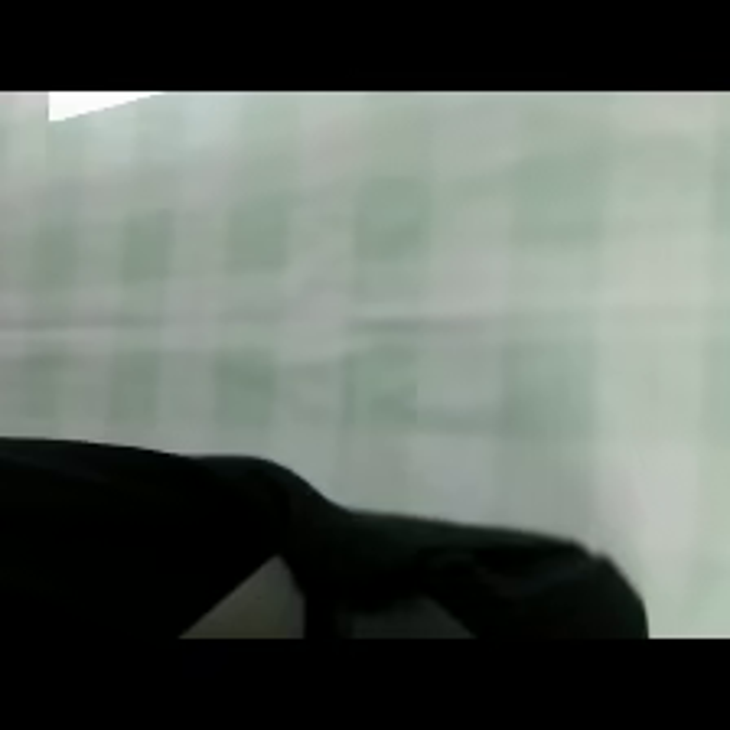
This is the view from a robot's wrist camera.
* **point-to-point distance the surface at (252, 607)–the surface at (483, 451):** 21.4 cm
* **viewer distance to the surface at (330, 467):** 37.6 cm
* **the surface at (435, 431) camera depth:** 35.0 cm
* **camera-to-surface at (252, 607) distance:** 14.3 cm
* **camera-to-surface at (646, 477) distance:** 30.4 cm
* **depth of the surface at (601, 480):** 31.2 cm
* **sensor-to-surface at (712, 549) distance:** 29.1 cm
